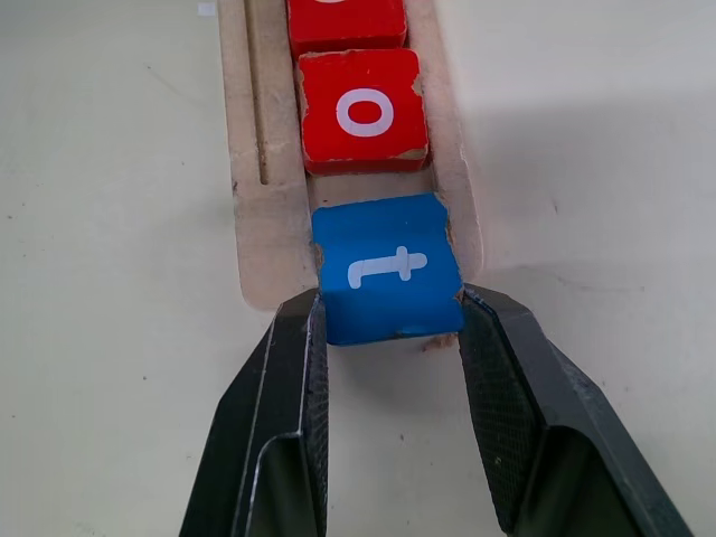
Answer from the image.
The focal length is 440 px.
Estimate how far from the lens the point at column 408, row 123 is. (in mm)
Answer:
113
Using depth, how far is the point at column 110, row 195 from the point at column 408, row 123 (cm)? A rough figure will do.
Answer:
8
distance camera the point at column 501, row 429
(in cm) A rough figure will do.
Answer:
7
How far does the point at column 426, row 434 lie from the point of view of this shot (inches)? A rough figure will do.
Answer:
4
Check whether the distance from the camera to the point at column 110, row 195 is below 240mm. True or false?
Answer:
True
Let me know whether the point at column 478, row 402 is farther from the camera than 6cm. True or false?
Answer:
True
